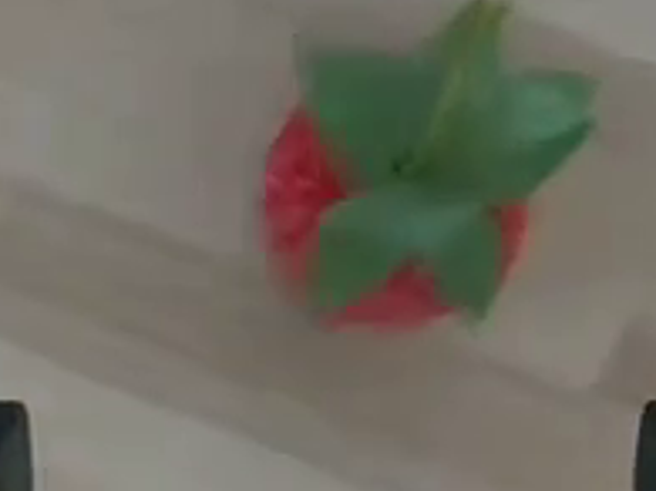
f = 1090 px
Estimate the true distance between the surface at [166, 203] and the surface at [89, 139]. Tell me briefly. Roughly 1.4 centimetres in a straight line.
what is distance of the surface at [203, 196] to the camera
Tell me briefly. 15.3 centimetres, roughly.
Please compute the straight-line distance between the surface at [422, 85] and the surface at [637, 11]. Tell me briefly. 3.5 centimetres or so.
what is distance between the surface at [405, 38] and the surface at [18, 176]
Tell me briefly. I get 5.8 centimetres.
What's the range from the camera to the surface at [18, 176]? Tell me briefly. Its depth is about 15.6 centimetres.
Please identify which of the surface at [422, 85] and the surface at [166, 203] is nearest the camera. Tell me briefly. The surface at [422, 85].
